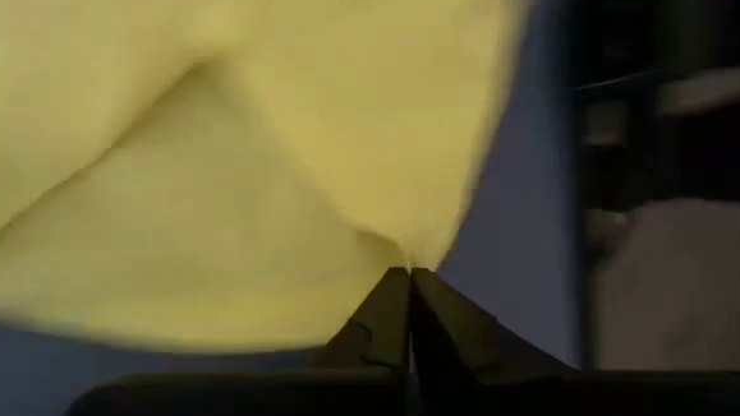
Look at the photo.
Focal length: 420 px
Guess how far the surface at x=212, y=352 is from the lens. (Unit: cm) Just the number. 13.5
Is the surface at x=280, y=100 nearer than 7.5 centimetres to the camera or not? no
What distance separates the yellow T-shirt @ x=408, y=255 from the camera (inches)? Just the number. 6.4
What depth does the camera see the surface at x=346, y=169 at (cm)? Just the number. 14.9
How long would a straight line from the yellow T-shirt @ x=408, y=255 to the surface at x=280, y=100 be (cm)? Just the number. 7.4
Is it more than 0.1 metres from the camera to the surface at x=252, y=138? yes
